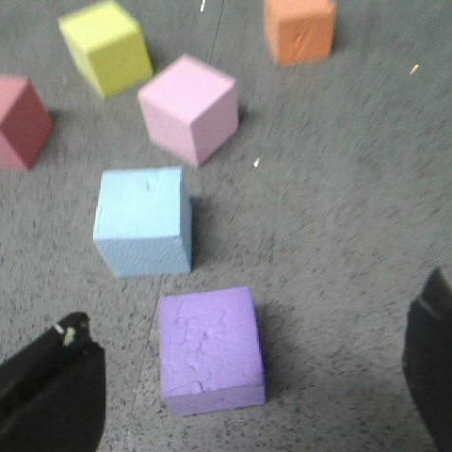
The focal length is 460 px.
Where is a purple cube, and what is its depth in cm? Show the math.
Pixel: (211, 360)
Edges: (201, 293), (216, 410)
Size in pixels = √((216 − 201)² + (410 − 293)²) = 118 px
True size ≈ 7.4 cm
Distance from the camera = focal length × true size ÷ size in pixels = 460 × 7.4 ÷ 118 = 28.8 cm
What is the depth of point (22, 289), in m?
0.364
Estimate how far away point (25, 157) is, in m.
0.425
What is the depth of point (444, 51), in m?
0.498
